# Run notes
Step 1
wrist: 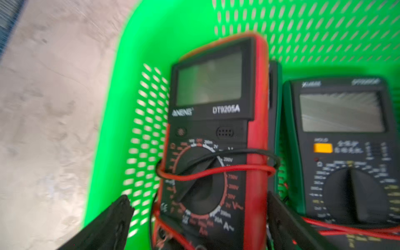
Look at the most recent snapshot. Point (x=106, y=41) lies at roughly 0.240 metres from the camera.
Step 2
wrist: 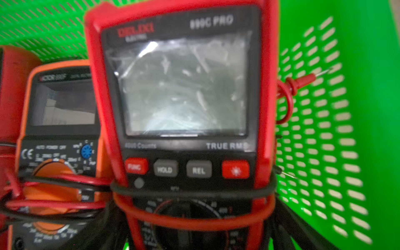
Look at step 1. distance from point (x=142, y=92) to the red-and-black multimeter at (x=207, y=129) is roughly 0.063 metres
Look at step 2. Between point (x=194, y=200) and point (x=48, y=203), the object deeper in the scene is point (x=48, y=203).
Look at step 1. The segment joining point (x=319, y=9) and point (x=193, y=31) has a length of 0.098 metres.
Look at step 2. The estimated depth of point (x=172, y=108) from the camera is 0.062 metres.
